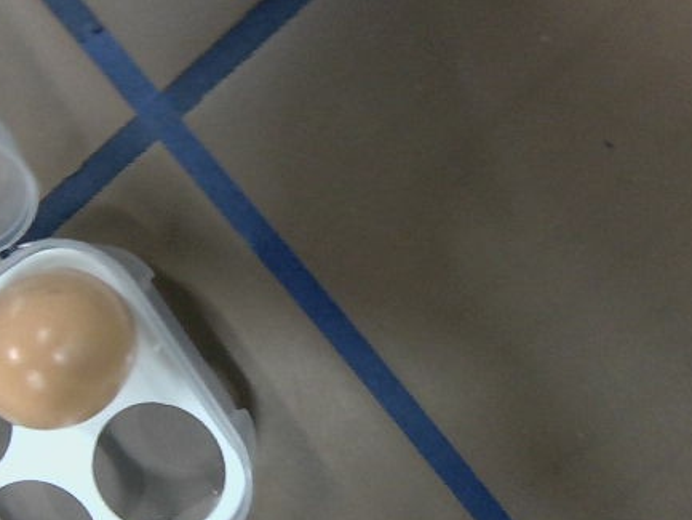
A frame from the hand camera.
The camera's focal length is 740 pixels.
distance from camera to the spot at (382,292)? The depth is 0.238 m.
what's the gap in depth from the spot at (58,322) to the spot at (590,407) I'd say 0.054 m.
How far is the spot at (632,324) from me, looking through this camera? Its depth is about 0.238 m.
